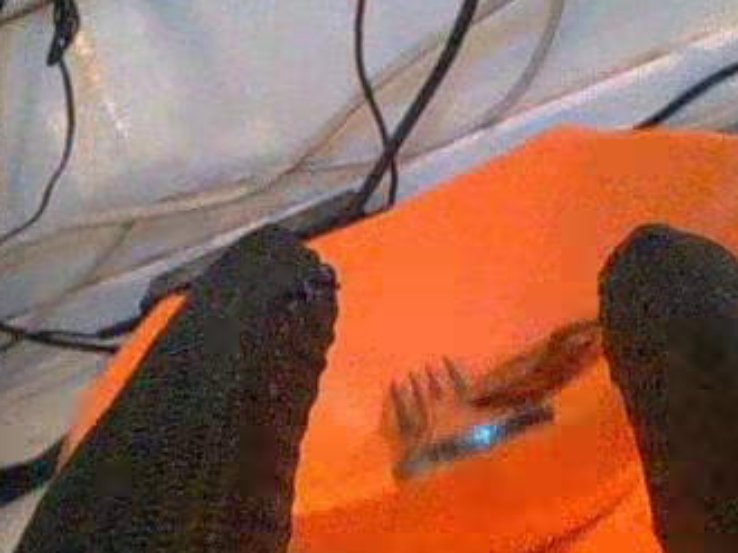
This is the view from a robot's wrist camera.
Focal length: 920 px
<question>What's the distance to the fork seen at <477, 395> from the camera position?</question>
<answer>0.260 meters</answer>
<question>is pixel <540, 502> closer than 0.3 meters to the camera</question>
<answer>Yes</answer>
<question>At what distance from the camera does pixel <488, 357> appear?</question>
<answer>0.278 meters</answer>
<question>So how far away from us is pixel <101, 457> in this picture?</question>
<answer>0.069 meters</answer>
